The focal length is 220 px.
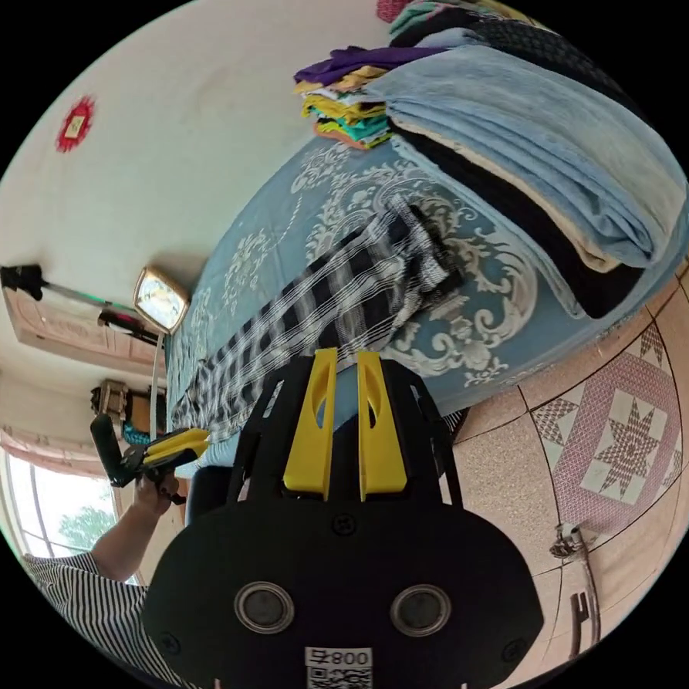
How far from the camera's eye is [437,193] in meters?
0.328

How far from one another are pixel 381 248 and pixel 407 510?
370mm

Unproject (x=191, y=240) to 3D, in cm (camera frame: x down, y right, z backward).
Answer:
(-66.6, -94.9, -107.2)

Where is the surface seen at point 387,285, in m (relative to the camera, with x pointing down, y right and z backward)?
(-0.092, 0.067, -0.328)

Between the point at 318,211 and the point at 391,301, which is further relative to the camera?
the point at 318,211

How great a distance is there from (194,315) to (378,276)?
122.4cm

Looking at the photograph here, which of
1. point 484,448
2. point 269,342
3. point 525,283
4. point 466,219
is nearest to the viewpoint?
point 525,283

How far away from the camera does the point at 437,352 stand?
0.270 metres

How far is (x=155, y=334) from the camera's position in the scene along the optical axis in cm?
144.7

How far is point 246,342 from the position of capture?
57.9 cm

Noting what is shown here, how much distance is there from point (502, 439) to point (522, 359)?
2.410 ft

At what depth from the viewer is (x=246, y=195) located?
0.982 m

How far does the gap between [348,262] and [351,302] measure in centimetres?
8.5

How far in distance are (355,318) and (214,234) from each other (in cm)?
128.1

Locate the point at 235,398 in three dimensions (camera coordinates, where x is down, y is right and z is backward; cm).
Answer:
(14.7, -30.5, -54.8)

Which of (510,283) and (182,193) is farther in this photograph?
(182,193)

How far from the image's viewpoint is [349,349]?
350 millimetres

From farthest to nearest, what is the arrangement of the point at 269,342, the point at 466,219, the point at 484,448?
the point at 484,448 > the point at 269,342 > the point at 466,219

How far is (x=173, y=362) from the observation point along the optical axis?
127.5 centimetres

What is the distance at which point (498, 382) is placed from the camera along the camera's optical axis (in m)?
0.249

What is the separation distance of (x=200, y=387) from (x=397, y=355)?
2.690 ft

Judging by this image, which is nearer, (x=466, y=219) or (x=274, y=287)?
(x=466, y=219)

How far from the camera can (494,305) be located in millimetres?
238
